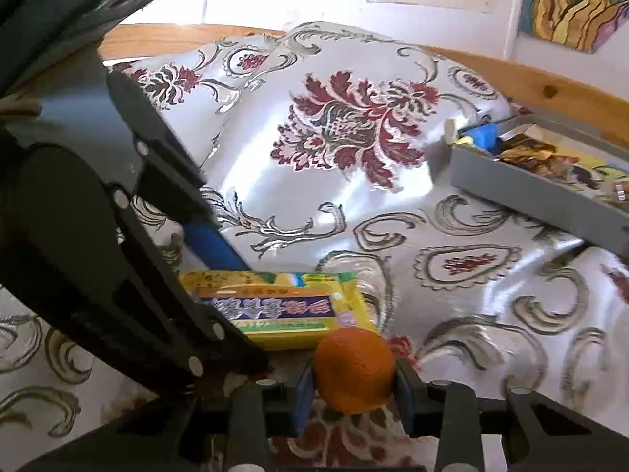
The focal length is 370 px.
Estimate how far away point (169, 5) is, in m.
1.03
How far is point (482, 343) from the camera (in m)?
0.18
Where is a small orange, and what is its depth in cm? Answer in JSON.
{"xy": [354, 365], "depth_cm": 13.0}
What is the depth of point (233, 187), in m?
0.25
